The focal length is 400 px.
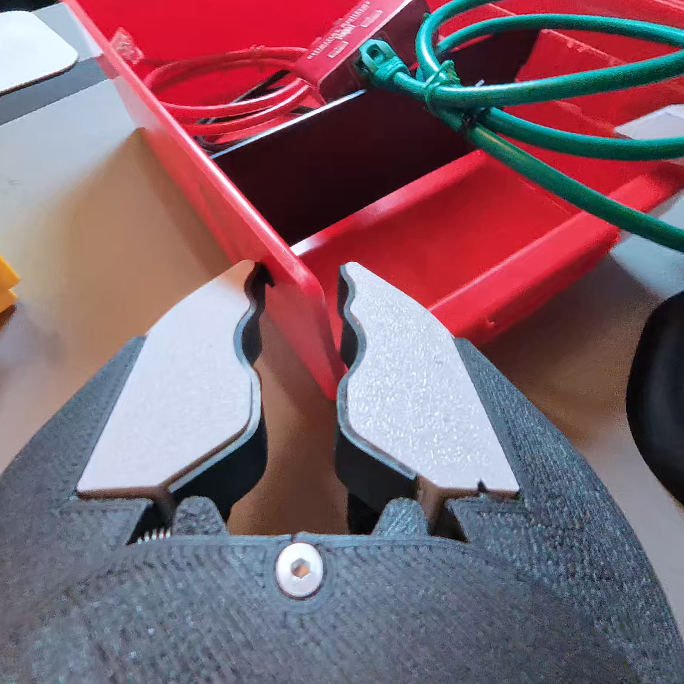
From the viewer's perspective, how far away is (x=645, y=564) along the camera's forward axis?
6.3 centimetres

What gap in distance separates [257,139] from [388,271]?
4.05 inches

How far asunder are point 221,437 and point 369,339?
0.134ft

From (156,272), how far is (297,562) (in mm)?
202

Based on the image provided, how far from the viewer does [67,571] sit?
0.053 metres

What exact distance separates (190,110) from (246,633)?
0.815 feet

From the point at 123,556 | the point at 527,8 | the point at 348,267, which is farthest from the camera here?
the point at 527,8

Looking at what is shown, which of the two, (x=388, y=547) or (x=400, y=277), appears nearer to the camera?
(x=388, y=547)

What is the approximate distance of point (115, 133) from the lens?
27.3 cm

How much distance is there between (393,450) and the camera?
2.86 inches

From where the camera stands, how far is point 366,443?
0.240 feet

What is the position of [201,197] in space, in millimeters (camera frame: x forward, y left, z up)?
(166, 62, 64)

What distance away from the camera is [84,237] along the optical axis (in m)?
0.226

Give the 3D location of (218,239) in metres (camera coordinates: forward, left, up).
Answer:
(0.216, 0.071, 0.059)

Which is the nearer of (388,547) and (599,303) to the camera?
(388,547)

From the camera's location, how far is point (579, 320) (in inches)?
8.57

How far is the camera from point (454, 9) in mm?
162

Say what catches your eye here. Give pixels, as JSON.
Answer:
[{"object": "coiled green cord", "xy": [600, 76]}, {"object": "red switch", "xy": [363, 40]}, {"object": "red cord", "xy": [233, 96]}, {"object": "red bin", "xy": [290, 314]}]
